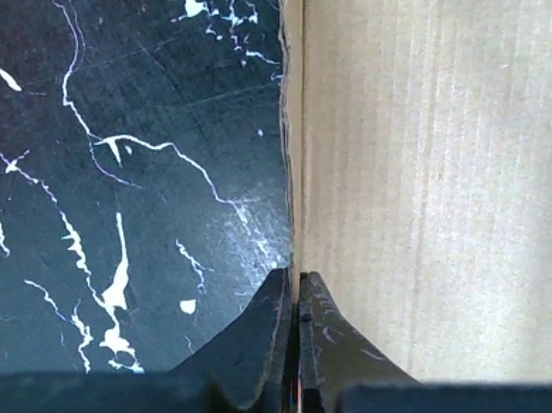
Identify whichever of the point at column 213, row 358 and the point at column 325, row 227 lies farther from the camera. the point at column 325, row 227
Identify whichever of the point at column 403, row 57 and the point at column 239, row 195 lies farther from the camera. the point at column 239, row 195
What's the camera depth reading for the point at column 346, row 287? 17.6 cm
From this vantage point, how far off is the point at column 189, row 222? 18.4 cm
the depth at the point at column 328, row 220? 17.1 cm
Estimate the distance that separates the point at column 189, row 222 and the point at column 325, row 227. 4.5 cm
